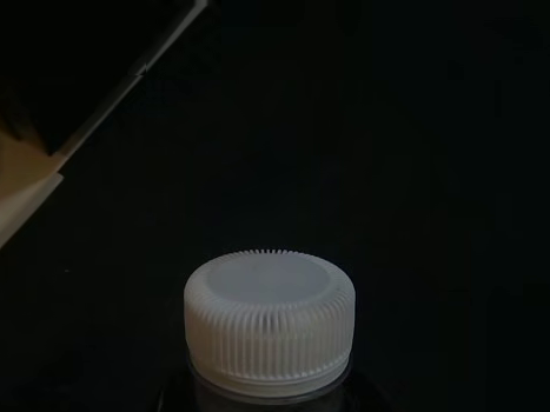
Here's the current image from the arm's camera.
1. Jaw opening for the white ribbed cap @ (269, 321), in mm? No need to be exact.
The white ribbed cap @ (269, 321): about 27 mm.
